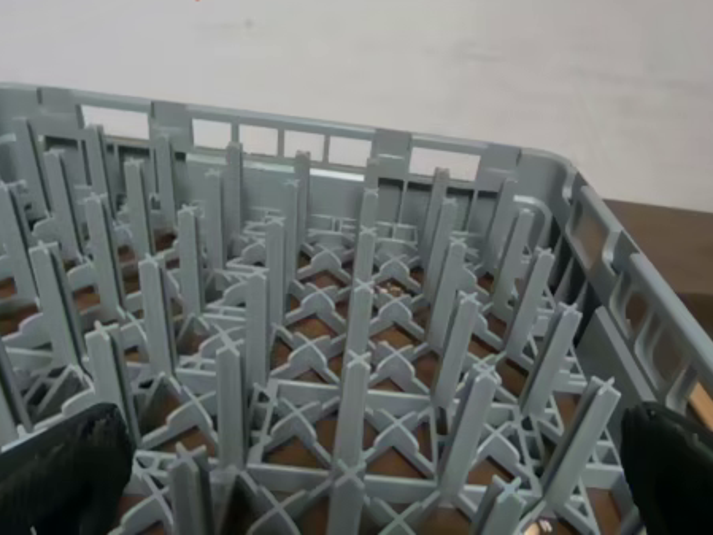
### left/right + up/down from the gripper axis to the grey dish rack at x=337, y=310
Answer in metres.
0.024 metres to the left; 0.131 metres down.

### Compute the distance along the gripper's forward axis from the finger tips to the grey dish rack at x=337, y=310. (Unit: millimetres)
245 millimetres.

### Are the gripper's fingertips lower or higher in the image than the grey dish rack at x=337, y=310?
Lower.

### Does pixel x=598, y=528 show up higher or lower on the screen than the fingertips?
Lower.

